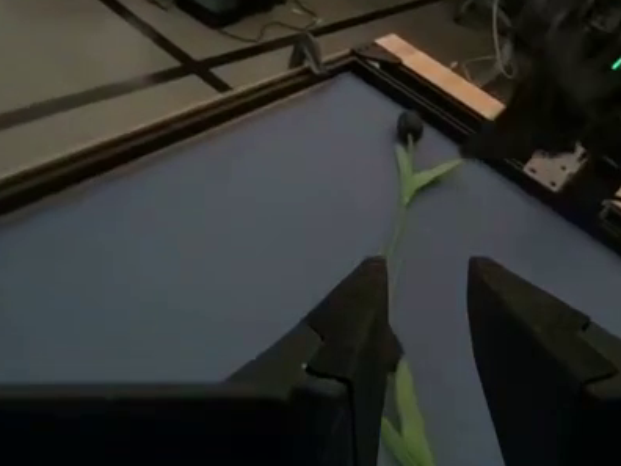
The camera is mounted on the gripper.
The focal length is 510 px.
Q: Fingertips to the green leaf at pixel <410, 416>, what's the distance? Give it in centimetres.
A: 28.8 cm
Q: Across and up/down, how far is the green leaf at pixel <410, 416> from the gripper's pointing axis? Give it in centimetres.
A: right 0.8 cm, then down 21.7 cm
